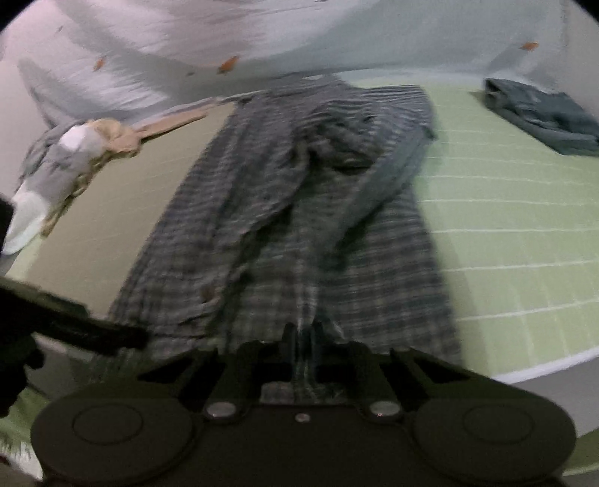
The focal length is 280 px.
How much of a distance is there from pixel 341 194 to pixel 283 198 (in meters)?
0.062

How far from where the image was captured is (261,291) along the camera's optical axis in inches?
8.27

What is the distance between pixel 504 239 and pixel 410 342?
0.522 ft

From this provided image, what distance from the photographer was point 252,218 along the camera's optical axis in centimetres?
25.3

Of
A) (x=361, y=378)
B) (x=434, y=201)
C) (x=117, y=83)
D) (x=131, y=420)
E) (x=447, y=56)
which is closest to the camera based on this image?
(x=131, y=420)

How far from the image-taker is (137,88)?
0.631 metres

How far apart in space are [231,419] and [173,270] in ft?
0.708

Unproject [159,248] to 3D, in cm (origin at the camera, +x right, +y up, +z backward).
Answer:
(-15.3, 0.9, -26.4)

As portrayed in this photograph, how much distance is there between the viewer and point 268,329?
0.174 metres

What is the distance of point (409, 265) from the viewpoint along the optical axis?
209 millimetres

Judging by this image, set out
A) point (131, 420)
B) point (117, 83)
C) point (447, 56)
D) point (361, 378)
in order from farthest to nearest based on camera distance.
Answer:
point (117, 83) → point (447, 56) → point (361, 378) → point (131, 420)

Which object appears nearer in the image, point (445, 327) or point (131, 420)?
point (131, 420)

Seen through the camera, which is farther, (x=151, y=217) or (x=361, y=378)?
(x=151, y=217)

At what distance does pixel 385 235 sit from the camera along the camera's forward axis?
23.6 cm

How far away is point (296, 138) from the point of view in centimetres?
32.5

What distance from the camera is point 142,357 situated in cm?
18.8

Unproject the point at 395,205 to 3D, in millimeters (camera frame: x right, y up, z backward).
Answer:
(88, 50, -257)

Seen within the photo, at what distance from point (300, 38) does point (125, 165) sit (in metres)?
0.505

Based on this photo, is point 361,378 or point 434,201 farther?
point 434,201

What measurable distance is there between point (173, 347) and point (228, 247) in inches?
3.82

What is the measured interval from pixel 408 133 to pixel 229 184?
0.229m

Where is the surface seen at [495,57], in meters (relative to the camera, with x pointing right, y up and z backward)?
(0.506, 0.530, -0.457)

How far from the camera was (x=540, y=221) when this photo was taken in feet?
0.731
